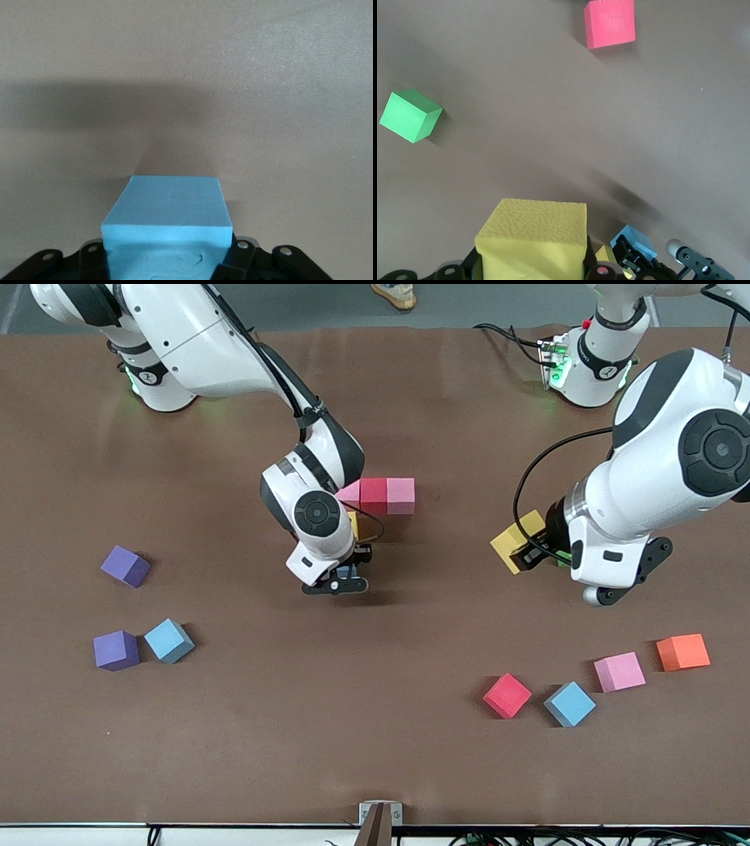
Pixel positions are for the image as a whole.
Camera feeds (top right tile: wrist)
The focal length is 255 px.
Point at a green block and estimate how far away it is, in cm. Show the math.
Location: (410, 115)
Opposite edges: (399, 135), (421, 94)
Apparent size = sqrt((421 - 399)^2 + (135 - 94)^2) = 47 px
Actual size: about 8.0 cm
Distance = focal length * actual size / apparent size = 255 * 8.0 / 47 = 43.4 cm
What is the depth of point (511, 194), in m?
0.53
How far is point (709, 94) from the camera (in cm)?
45.7
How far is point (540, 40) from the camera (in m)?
0.42
